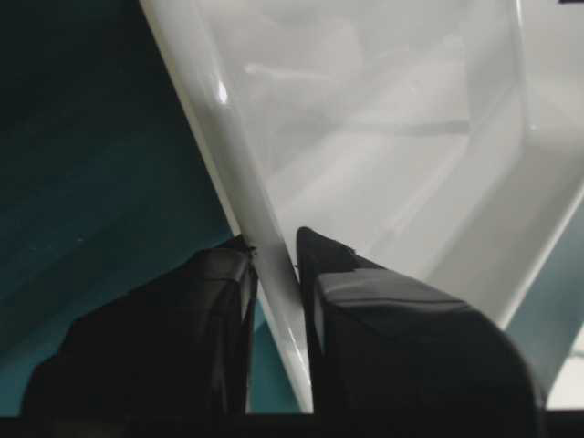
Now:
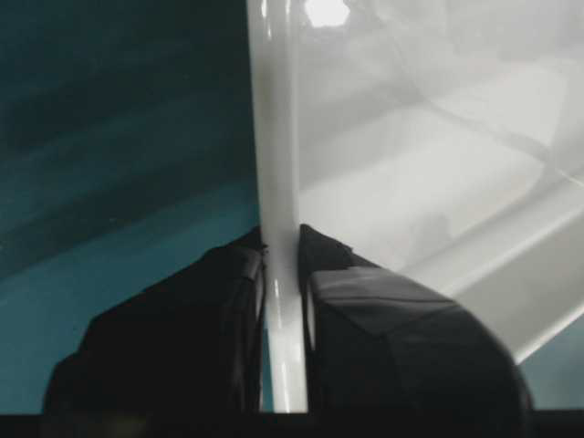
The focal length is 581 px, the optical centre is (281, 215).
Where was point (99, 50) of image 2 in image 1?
out of view
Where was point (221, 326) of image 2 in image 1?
on the gripper
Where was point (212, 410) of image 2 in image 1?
on the gripper
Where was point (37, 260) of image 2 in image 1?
out of view
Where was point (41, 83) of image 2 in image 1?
out of view
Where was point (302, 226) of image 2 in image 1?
moved
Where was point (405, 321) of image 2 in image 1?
on the gripper
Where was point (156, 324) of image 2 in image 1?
on the gripper
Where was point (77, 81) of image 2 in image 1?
out of view
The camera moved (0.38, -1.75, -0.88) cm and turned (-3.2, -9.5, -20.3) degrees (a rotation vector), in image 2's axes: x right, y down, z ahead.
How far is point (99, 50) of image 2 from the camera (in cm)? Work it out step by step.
In image 1: out of view, so can't triangulate
Depth by eye ≈ 14.9 cm
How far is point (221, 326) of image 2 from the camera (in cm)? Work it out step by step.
In image 1: it moves with the camera, so can't triangulate
Depth by eye ≈ 9.0 cm
